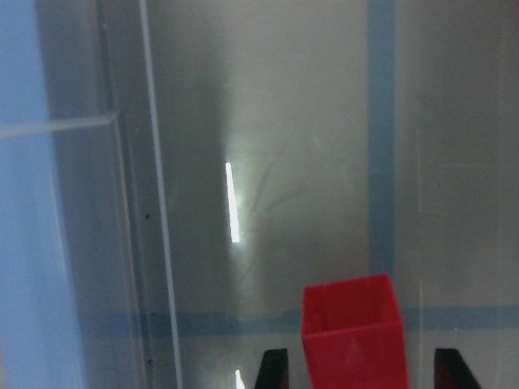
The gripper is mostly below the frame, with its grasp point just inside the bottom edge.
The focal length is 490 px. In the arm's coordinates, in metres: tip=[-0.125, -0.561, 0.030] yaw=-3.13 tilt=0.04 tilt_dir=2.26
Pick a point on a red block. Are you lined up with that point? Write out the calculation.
Red block: pixel (352, 364)
Where the gripper would land: (360, 376)
Gap right in the image: about -0.003 m
Gap up in the image: about 0.008 m
Image right, in the arm's axes = (cos(yaw), sin(yaw)) = (cos(-3.13), sin(-3.13)) = (-1.000, -0.012)
Image up, in the arm's axes = (-sin(yaw), cos(yaw)) = (0.012, -1.000)
Move = gap right * image right + gap up * image up = -0.003 * (-1.000, -0.012) + 0.008 * (0.012, -1.000) = (0.003, -0.008) m
Goal = tip + move = (-0.125, -0.561) + (0.003, -0.008) = (-0.122, -0.569) m
Length of the move = sqrt(0.003^2 + (-0.008)^2) = 0.009 m
Lined up (within 0.02 m)? 0.009 < 0.02, so yes
